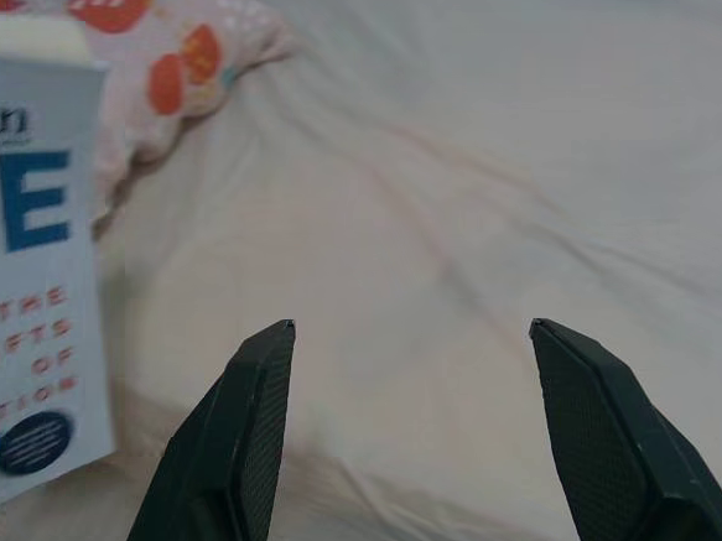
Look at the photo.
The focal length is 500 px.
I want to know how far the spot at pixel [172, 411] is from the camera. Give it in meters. ~0.380 m.
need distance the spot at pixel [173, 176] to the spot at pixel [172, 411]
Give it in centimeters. ~25.7 cm.
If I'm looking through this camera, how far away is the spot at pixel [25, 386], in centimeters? ~21.2 cm.
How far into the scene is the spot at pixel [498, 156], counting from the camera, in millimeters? ~558 mm.
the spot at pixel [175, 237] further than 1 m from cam Nope.
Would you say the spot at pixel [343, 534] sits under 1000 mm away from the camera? Yep.
